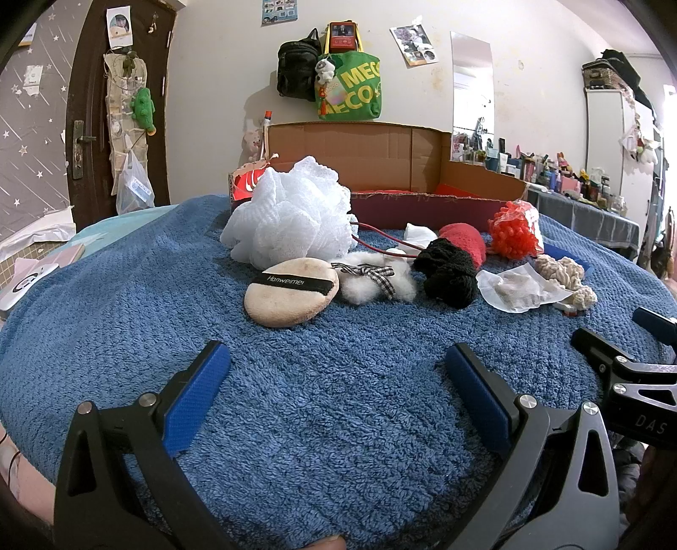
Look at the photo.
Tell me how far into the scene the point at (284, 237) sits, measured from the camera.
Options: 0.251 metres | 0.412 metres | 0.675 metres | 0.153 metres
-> 0.153 metres
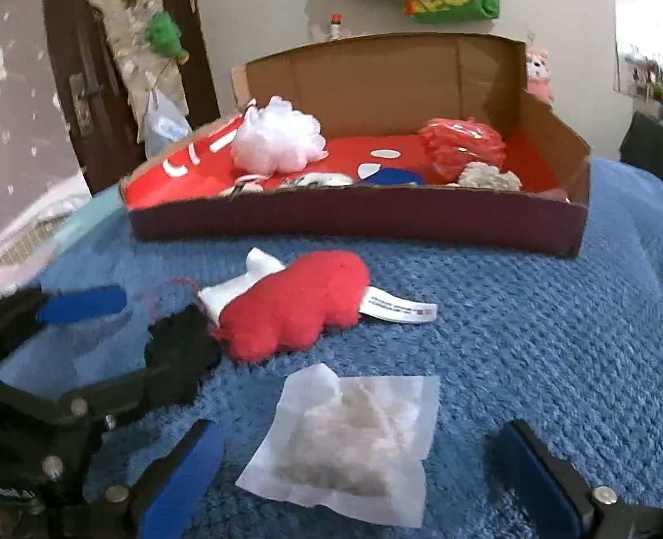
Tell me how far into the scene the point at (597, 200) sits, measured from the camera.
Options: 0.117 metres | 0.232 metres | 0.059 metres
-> 0.232 metres
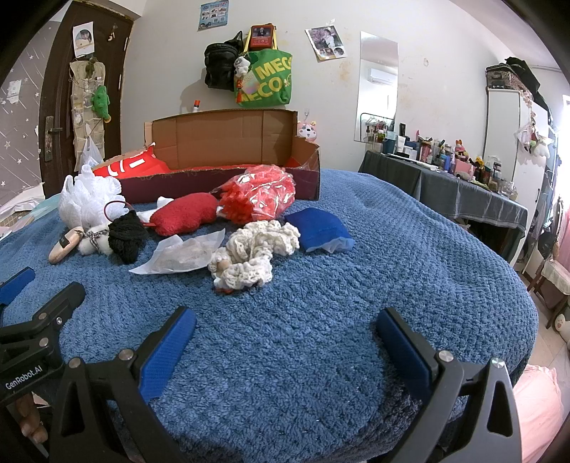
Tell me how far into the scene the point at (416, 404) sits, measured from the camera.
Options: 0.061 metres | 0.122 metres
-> 0.061 metres
